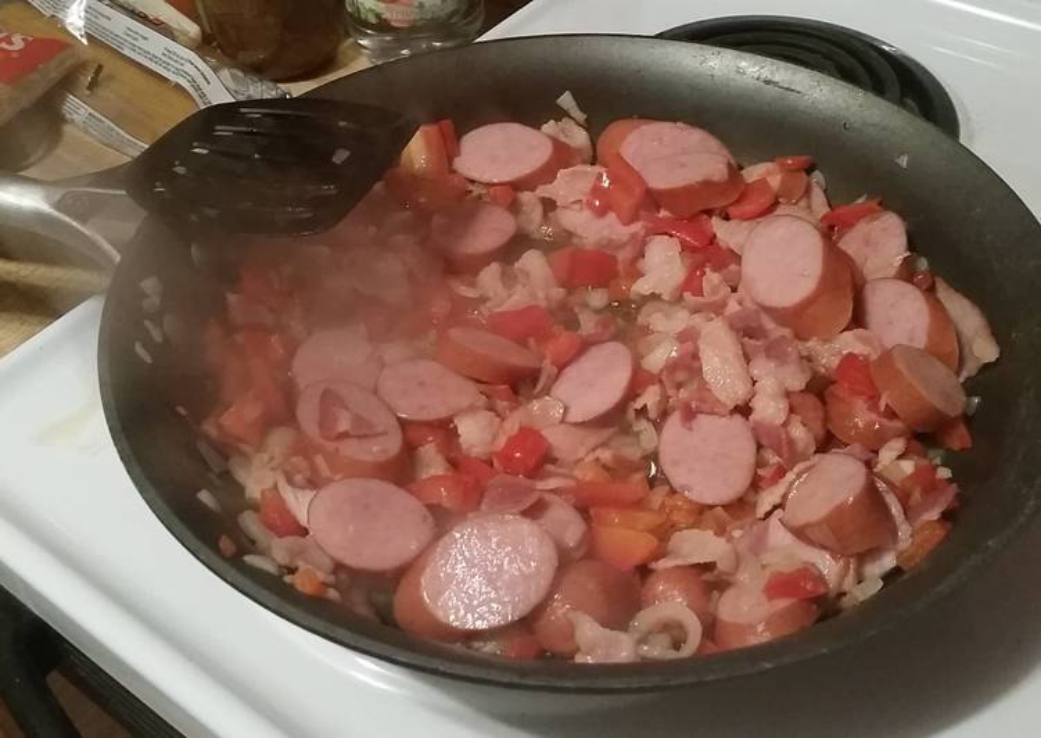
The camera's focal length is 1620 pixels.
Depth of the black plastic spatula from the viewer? 546 millimetres.
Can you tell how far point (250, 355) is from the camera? 556 millimetres.
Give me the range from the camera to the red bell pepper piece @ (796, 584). 484 millimetres.
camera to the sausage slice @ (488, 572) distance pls 492 millimetres.
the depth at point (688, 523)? 527 millimetres.
